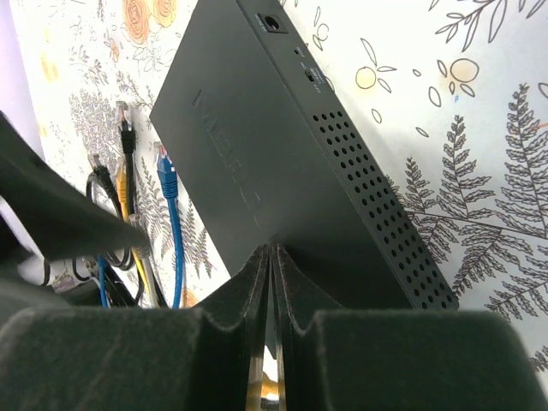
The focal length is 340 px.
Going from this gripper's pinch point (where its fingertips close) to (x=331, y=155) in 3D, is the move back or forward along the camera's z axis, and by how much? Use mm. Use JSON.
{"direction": "back", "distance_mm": 32}

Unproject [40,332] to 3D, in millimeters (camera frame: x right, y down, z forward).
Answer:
(-23, 12, 32)

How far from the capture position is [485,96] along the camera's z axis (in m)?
0.099

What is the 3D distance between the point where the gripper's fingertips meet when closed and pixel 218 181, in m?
0.046

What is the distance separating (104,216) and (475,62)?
18.5 cm

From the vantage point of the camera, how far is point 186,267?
0.289 metres

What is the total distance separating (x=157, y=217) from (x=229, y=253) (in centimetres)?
14.3

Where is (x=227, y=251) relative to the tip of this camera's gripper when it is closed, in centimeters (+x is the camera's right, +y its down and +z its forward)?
(-2.4, 0.3, 3.3)

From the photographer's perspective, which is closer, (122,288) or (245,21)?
(245,21)

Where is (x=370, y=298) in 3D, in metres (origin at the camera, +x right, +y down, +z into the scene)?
(0.035, 0.032, 0.121)

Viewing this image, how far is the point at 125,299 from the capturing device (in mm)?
458

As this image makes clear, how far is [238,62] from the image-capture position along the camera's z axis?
0.134 m

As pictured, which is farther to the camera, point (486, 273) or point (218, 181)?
point (218, 181)

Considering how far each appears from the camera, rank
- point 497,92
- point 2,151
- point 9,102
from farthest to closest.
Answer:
point 9,102 → point 2,151 → point 497,92

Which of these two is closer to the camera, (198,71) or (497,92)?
(497,92)

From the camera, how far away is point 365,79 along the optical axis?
12.4 centimetres

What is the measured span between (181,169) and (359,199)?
0.112 meters

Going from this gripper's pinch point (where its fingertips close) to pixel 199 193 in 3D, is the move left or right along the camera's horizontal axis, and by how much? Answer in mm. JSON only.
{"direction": "left", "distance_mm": 39}

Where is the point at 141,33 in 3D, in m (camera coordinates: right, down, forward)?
(-0.090, -0.119, 0.226)

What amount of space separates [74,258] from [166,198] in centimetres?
7.8

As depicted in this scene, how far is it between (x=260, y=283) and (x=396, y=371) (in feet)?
0.229

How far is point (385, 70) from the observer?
0.117m

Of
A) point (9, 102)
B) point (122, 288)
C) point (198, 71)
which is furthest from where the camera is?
point (9, 102)

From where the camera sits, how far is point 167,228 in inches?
11.51

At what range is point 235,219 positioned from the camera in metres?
0.168

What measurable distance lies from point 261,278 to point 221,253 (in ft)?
0.289

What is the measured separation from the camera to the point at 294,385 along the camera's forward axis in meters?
0.055
